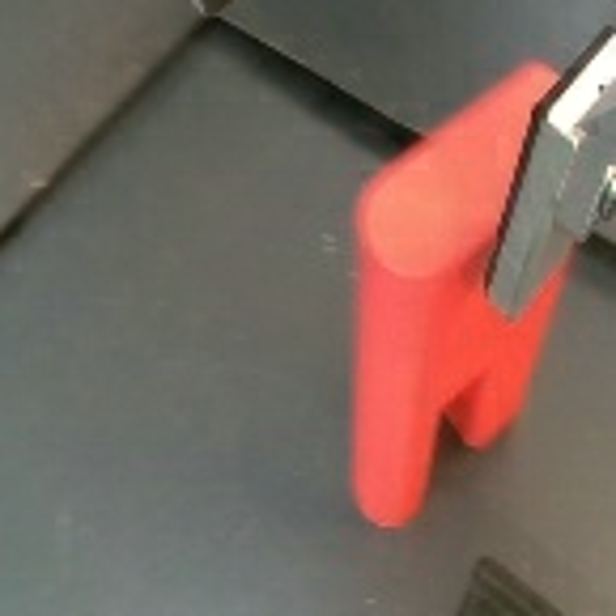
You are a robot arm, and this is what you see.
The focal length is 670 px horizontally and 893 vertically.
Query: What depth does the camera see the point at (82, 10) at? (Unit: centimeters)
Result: 28.7 centimeters
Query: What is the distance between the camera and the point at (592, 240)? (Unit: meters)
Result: 0.264 meters
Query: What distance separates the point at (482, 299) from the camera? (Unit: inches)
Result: 6.2 inches
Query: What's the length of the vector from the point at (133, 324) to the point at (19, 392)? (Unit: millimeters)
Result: 44 millimeters
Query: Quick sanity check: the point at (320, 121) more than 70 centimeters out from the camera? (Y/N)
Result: N
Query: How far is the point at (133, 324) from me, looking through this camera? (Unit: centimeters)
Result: 25.5 centimeters
